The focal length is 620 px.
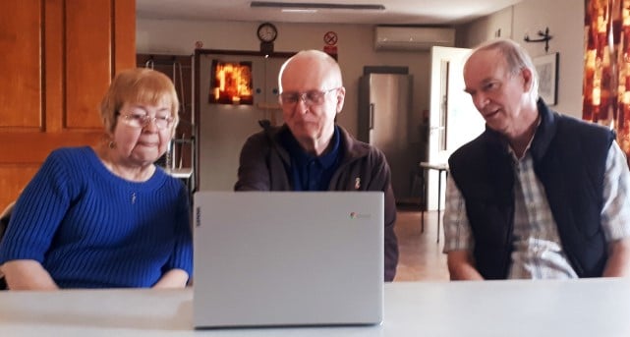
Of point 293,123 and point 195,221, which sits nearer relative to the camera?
point 195,221

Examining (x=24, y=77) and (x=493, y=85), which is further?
(x=24, y=77)

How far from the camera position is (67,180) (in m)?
1.40

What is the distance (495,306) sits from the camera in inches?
38.8

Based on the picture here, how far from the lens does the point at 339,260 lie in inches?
34.2

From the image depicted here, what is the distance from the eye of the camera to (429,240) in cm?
547

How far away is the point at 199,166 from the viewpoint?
7.87 metres

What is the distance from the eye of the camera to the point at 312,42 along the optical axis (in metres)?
7.89

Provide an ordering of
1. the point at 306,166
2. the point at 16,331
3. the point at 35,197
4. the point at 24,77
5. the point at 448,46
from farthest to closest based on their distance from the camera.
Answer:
the point at 448,46 > the point at 24,77 > the point at 306,166 > the point at 35,197 > the point at 16,331

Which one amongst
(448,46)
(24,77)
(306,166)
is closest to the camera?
(306,166)

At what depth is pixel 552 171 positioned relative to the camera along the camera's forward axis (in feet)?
5.32

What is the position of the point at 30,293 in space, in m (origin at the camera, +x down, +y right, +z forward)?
(0.21, -0.47, 1.04)

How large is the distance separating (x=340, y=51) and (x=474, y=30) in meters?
1.67

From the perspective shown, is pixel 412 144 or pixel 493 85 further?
pixel 412 144

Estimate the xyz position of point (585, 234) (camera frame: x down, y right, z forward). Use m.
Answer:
(0.17, 0.69, 1.59)

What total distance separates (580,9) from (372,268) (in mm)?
5122

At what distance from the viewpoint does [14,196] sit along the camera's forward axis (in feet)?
11.0

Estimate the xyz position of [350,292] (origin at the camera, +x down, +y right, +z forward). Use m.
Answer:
(0.18, 0.05, 0.88)

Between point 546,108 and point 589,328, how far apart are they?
907 millimetres

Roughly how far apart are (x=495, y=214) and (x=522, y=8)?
17.1ft

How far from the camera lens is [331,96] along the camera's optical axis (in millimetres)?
1588

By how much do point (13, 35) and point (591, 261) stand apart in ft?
9.81

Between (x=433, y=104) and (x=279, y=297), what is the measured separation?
6315mm
